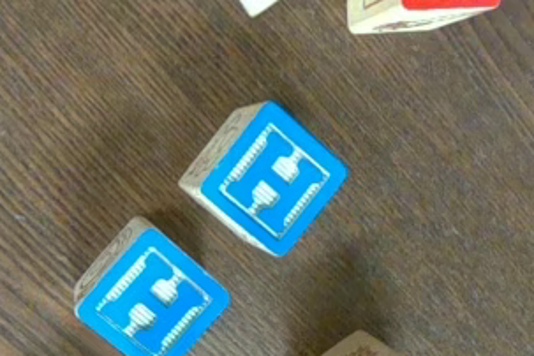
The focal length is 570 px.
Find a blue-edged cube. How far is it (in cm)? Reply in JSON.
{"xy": [150, 300], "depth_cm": 14.8}
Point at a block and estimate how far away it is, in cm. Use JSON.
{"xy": [263, 178], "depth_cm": 14.8}
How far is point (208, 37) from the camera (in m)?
0.168
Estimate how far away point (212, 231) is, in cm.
17.9
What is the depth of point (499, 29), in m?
0.186
